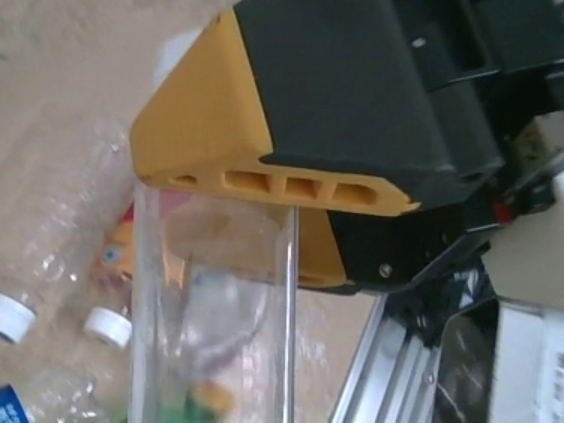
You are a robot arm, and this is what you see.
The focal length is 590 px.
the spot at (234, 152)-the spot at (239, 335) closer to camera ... The spot at (234, 152)
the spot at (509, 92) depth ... 14.3 cm
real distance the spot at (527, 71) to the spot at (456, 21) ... 1.9 cm
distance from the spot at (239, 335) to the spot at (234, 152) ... 4.7 cm
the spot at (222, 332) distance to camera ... 14.0 cm
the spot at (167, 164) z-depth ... 13.1 cm
